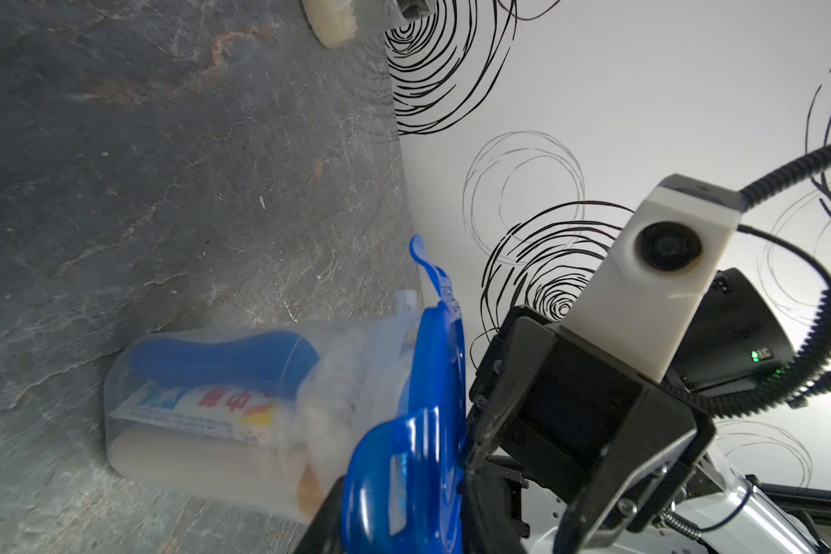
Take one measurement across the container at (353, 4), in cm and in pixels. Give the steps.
Physical span ≈ 11.3 cm
Edges: (304, 10), (432, 10)
Span in the image = 432 - 304 = 128 px
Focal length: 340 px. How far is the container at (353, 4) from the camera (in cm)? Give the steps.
Depth = focal length · physical span / span in the image = 340 · 11.3 / 128 = 30.0 cm
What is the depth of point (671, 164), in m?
0.494
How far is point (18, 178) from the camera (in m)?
0.128
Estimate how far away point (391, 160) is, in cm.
49.6
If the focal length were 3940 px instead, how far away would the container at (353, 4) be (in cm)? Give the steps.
Depth = focal length · physical span / span in the image = 3940 · 11.3 / 128 = 347.8 cm
